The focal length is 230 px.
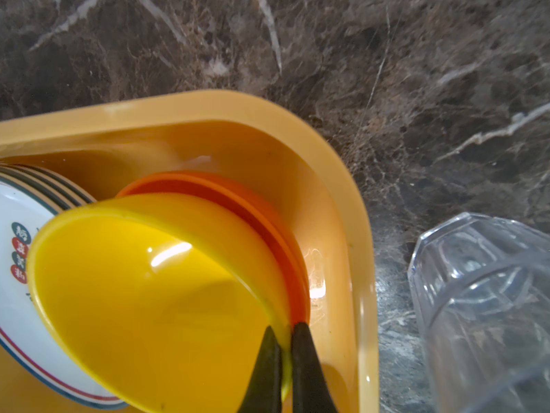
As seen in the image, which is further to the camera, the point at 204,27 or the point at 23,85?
the point at 23,85

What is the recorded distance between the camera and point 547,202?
11.1 centimetres

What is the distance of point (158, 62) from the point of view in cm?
14.8

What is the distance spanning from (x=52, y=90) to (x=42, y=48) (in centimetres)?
2.5

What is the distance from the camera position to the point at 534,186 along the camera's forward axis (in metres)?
0.11

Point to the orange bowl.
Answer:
(243, 200)

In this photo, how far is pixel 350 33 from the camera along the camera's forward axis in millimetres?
114

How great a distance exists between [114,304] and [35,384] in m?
0.24

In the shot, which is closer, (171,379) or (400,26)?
(400,26)

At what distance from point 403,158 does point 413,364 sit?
144 mm

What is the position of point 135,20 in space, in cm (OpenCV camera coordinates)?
(-8.4, -10.5, 14.4)

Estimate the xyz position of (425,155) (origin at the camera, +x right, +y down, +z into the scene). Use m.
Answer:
(0.082, -0.026, 0.121)

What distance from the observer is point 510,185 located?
113 mm

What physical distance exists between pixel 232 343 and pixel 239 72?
0.15 metres

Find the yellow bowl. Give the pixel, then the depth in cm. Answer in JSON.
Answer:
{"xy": [157, 293], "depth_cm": 14.1}

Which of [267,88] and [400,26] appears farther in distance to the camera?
[267,88]

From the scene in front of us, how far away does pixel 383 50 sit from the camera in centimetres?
11.2

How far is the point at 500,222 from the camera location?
12.0 cm

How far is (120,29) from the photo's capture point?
148 mm
